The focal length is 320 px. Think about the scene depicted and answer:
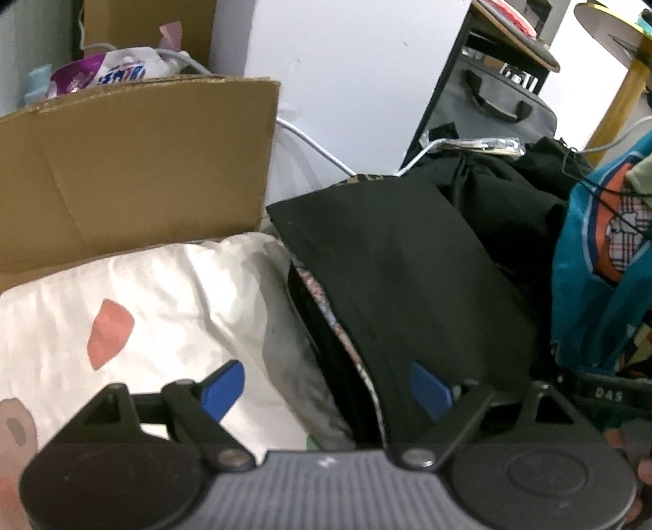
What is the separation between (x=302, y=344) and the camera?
0.937 ft

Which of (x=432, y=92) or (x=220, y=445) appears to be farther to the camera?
(x=432, y=92)

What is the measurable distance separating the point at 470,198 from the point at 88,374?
19.03 inches

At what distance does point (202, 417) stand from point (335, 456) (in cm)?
3.9

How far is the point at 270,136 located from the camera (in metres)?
0.29

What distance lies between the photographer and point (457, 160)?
0.44 m

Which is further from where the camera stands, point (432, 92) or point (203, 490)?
point (432, 92)

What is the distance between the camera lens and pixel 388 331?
23.8cm

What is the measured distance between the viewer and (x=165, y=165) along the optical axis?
0.26 m

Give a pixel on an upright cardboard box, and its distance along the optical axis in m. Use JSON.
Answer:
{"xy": [130, 169], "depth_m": 0.243}

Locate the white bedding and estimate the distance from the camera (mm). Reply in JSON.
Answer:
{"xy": [151, 297], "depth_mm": 283}

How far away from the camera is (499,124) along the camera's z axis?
1.666ft

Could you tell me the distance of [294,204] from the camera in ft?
0.96

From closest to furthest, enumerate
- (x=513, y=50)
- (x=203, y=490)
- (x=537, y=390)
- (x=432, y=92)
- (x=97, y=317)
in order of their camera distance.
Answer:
1. (x=203, y=490)
2. (x=537, y=390)
3. (x=97, y=317)
4. (x=432, y=92)
5. (x=513, y=50)

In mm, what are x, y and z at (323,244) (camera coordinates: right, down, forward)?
(-2, -18, 269)

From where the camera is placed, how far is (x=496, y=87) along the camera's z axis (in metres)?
0.48

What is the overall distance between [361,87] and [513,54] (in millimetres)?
460

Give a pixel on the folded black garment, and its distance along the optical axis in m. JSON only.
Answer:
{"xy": [406, 272], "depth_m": 0.275}

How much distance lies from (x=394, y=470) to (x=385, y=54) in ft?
1.16

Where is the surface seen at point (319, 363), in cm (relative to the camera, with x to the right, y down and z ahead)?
(-0.6, 8.8, 27.4)
